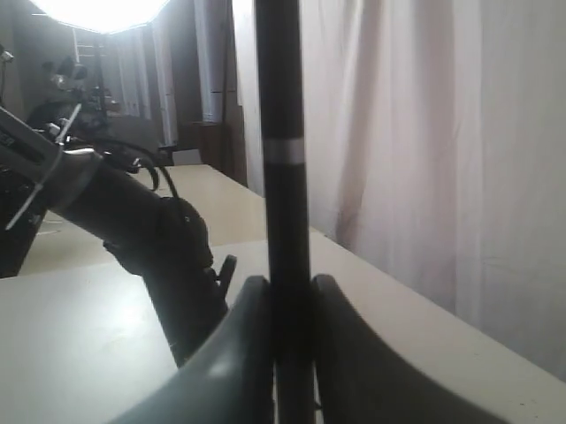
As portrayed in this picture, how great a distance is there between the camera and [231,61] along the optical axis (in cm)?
238.1

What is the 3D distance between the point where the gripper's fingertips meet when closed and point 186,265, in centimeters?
28.4

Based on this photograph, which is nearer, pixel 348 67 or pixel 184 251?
pixel 184 251

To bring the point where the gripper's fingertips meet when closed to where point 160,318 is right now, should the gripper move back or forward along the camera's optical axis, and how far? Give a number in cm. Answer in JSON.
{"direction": "forward", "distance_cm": 27.2}

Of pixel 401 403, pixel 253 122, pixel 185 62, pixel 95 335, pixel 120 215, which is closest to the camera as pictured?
pixel 401 403

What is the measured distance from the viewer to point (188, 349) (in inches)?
14.88

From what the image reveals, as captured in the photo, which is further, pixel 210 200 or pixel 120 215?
pixel 210 200

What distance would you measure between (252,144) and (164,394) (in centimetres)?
208.8

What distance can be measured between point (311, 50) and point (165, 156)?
6.930 ft

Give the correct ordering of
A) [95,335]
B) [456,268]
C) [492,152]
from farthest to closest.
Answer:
[456,268]
[492,152]
[95,335]

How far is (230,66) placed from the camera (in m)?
2.425

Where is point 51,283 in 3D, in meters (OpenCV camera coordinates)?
(-0.452, 0.176, 0.862)

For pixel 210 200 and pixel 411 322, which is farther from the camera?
pixel 210 200

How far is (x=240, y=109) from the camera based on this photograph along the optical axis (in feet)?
7.561

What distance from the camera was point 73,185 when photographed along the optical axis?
361mm

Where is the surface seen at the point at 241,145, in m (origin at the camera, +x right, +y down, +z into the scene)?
(-0.221, -0.265, 2.381)

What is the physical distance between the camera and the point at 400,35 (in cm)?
93.1

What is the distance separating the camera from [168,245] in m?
0.387

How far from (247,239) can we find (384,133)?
16.81 inches

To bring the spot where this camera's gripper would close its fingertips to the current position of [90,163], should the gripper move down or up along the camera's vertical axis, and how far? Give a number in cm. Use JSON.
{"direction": "up", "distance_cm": 5.9}

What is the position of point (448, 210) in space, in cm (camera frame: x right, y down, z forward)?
(31.8, 3.3, 83.6)

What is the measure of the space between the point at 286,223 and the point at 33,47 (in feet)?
14.785

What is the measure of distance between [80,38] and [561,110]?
179.77 inches

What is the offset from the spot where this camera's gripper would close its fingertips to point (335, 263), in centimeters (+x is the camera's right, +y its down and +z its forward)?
(11.3, 11.7, 81.3)

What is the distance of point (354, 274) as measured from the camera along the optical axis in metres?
0.871

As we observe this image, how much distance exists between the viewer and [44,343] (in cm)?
64.2

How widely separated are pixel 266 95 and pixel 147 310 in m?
0.716
